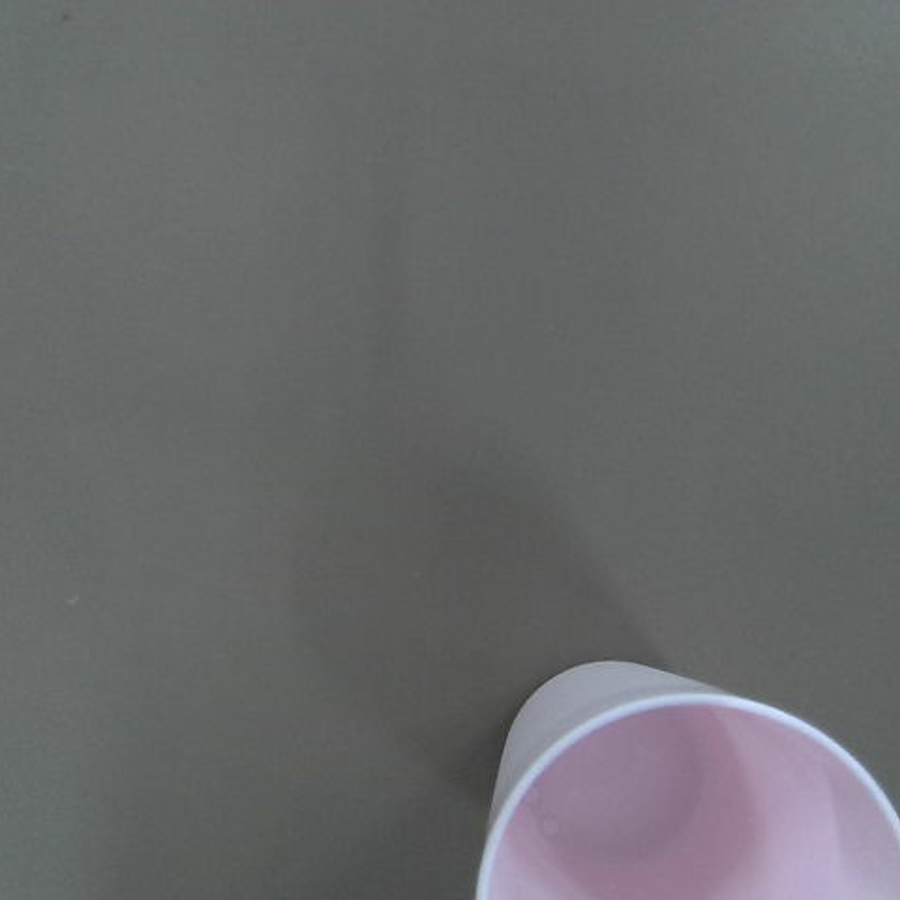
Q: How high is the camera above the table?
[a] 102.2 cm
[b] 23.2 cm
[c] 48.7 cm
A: b
